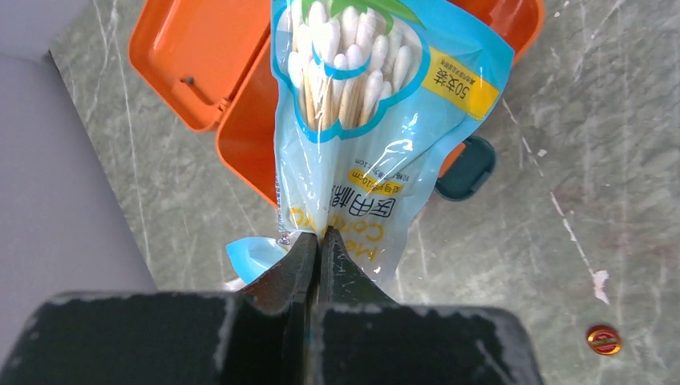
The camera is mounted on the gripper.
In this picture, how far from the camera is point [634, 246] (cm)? Estimated at 30.4 centimetres.
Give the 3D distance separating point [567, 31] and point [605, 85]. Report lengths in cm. About 5.8 centimetres.
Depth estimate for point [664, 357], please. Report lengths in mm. Depth: 307 millimetres.
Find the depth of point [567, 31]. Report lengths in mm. Its depth is about 303 millimetres.
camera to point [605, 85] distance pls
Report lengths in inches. That's 11.7 inches.
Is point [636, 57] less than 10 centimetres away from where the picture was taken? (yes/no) No.
